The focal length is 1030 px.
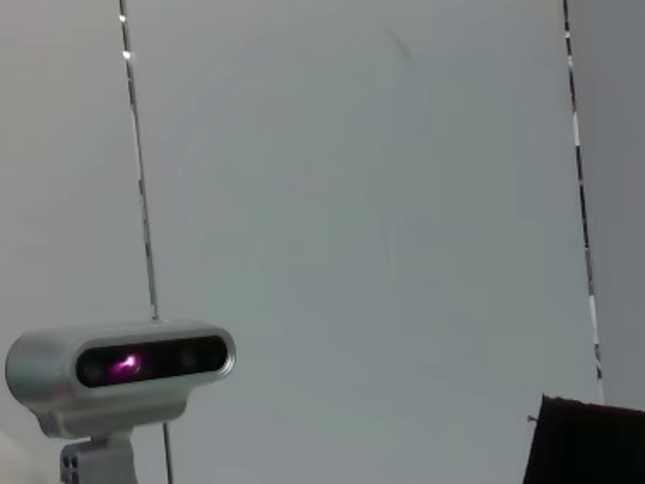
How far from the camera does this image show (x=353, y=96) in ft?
2.901

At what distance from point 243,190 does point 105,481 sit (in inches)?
17.30

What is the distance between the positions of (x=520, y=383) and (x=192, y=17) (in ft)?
1.413

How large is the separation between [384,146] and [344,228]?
8.0 cm

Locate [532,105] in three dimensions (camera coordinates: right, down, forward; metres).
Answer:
(0.191, -0.125, 0.932)

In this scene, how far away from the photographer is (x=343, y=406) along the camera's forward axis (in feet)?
2.908

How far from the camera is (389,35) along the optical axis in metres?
0.893

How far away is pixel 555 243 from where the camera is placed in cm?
94.1

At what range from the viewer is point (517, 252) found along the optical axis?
36.63 inches

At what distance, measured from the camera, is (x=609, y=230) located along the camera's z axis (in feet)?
3.019

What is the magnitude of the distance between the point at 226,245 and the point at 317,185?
92 mm

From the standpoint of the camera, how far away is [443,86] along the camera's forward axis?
0.908m

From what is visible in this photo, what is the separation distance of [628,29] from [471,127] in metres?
0.156

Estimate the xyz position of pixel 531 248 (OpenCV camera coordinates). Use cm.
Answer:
(19.0, 0.6, 93.4)

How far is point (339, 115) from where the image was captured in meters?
0.881

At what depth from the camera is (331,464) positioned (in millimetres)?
885

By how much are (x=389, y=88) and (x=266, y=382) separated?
27.3 centimetres

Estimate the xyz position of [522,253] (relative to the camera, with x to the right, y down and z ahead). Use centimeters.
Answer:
(18.2, 1.1, 93.2)
